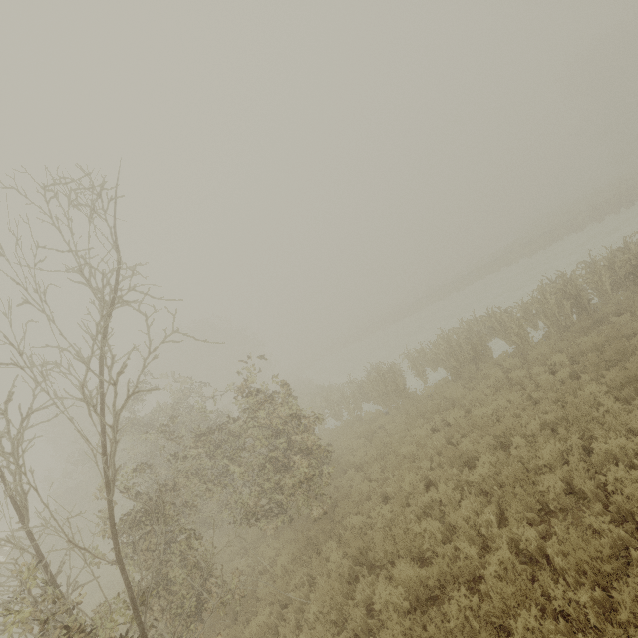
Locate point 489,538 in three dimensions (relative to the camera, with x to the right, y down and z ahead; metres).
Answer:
(3.26, 4.20, 6.09)

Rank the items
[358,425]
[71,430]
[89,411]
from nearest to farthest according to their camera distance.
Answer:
1. [89,411]
2. [358,425]
3. [71,430]

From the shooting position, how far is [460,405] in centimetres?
1058

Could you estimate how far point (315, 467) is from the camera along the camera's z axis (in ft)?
32.9

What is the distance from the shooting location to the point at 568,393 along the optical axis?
7625 millimetres

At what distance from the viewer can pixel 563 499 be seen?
231 inches

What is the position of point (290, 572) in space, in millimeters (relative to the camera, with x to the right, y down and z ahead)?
(-742, 6630, 8336)

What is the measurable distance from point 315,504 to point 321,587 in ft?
7.13

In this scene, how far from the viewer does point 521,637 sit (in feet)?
14.0

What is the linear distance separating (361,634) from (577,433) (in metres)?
5.81

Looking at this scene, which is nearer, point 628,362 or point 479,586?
point 479,586

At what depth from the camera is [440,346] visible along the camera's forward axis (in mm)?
15836

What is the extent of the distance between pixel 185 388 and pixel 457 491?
10665 millimetres

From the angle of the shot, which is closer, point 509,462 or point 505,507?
point 505,507

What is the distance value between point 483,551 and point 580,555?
194cm

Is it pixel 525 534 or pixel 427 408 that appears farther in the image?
pixel 427 408

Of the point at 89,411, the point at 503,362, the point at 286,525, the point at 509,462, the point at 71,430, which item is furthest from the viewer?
the point at 71,430

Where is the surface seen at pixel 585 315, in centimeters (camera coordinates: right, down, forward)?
(935, -12, 1118)

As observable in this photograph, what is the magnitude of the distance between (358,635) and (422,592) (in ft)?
5.15

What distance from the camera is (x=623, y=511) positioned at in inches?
197

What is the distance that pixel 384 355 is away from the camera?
32094 millimetres

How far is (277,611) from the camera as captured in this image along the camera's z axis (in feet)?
23.9
